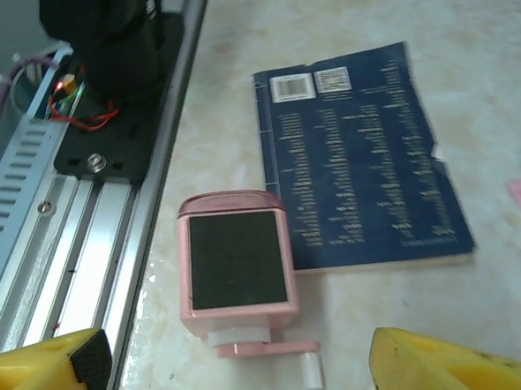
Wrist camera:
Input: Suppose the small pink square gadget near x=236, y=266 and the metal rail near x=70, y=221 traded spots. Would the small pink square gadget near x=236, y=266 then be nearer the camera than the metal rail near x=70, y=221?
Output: no
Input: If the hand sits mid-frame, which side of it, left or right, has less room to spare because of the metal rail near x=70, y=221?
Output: left
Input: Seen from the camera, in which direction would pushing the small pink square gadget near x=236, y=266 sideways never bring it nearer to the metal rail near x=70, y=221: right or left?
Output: right
